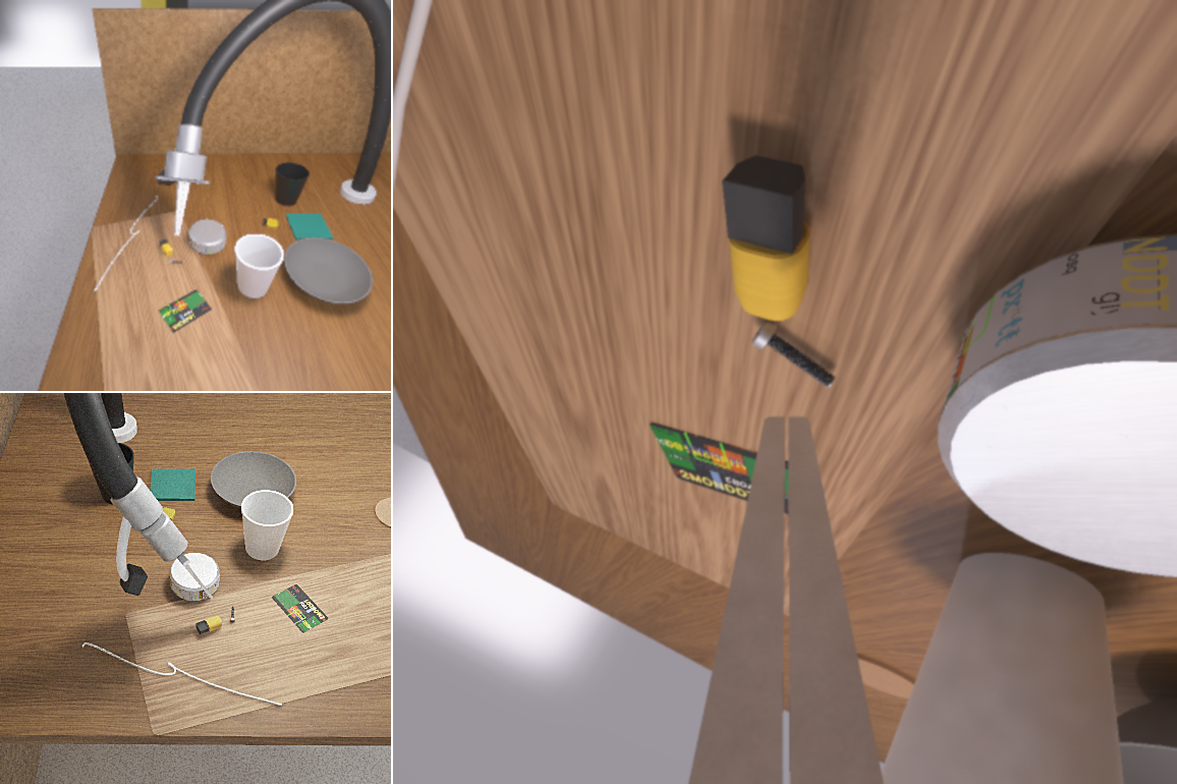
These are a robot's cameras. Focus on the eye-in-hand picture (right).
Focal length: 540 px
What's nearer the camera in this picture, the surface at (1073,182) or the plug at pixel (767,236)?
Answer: surface at (1073,182)
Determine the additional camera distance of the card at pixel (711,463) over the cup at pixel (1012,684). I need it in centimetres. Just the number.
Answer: 8.1
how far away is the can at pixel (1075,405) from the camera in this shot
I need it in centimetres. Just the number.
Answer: 10.5
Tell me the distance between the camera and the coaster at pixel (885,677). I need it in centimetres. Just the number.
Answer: 46.0
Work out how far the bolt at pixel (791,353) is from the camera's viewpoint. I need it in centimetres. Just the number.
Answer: 17.4
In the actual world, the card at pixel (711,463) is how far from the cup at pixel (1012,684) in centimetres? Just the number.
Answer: 15.8
